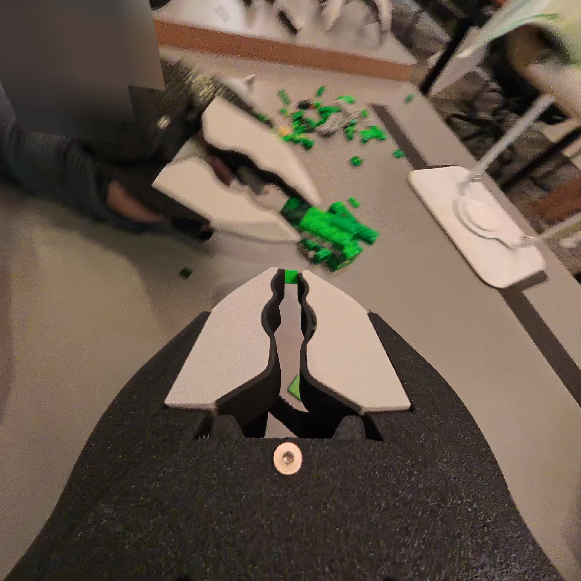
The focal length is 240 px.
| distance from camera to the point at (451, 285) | 32 cm |
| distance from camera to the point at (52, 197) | 22 cm |
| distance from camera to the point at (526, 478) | 23 cm |
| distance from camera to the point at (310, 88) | 44 cm |
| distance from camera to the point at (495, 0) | 118 cm |
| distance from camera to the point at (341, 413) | 7 cm |
